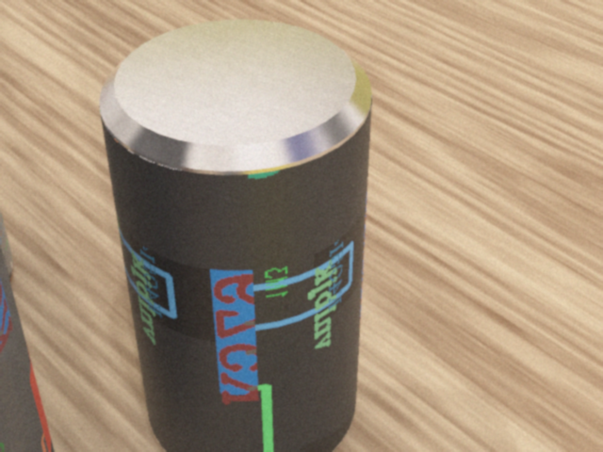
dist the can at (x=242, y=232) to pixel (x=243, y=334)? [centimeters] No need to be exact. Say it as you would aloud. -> Three centimetres.
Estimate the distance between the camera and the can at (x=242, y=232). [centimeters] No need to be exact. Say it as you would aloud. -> Twenty-two centimetres.
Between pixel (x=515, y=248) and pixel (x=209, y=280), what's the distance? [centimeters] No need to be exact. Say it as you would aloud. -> Seventeen centimetres.
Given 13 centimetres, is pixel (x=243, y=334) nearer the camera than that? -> No.
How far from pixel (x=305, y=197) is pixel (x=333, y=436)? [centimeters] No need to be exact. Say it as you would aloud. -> Ten centimetres.
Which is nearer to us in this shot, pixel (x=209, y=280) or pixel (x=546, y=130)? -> Pixel (x=209, y=280).
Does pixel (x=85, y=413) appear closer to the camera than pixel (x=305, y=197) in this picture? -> No.
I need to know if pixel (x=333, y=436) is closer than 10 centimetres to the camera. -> No.
